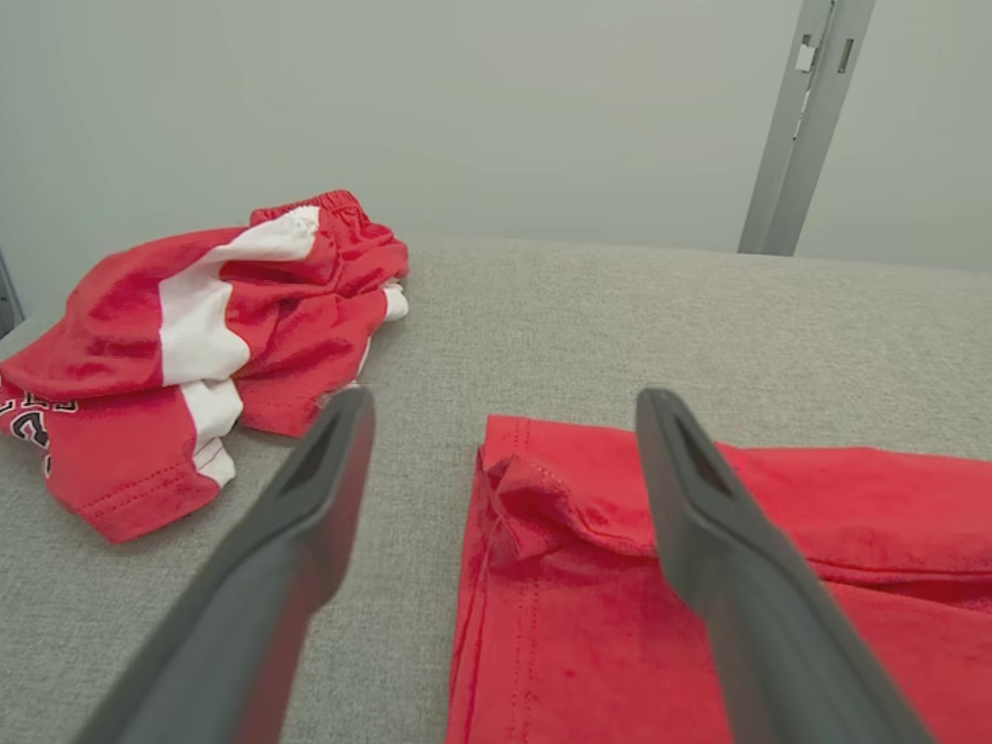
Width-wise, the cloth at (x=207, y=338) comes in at 11 centimeters.
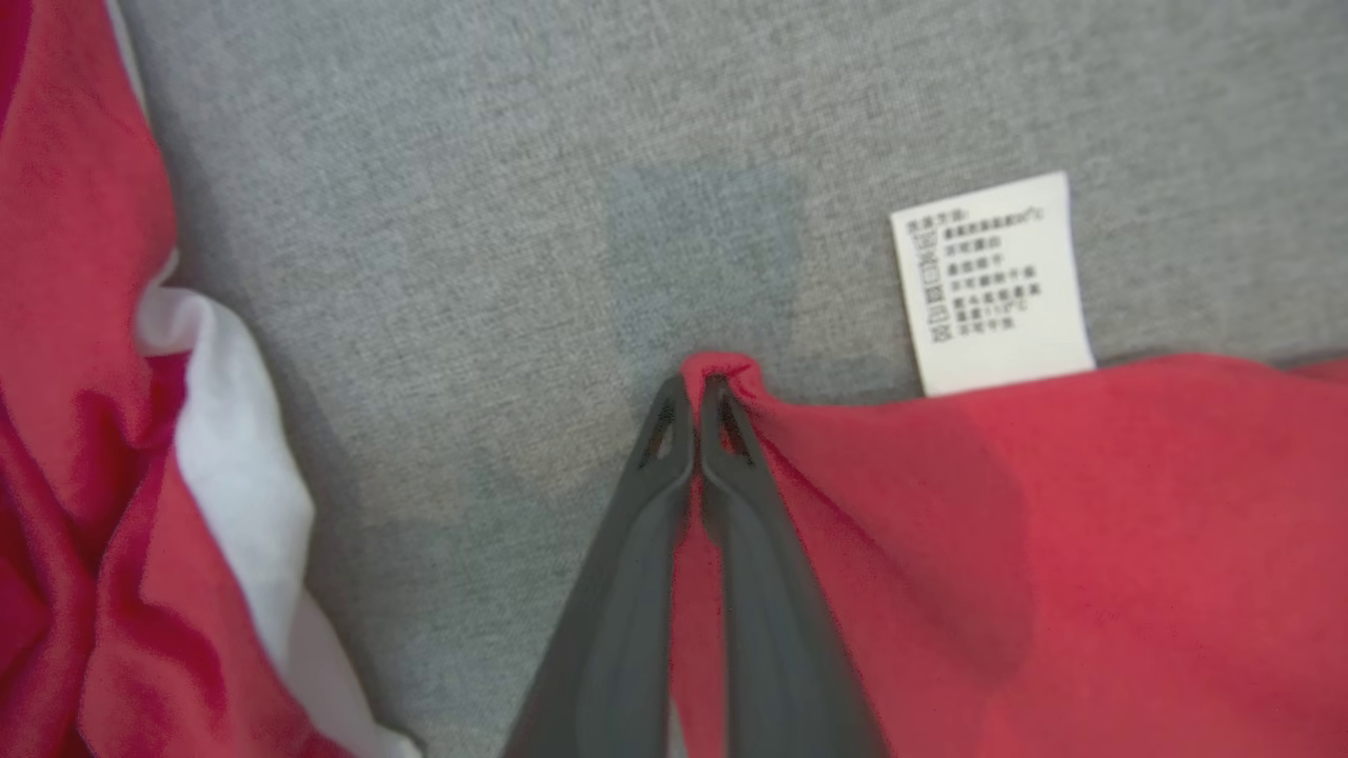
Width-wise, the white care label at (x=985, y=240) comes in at 3 centimeters.
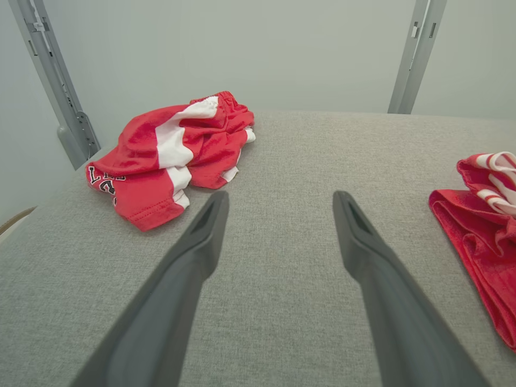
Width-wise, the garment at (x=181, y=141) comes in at 9 centimeters.
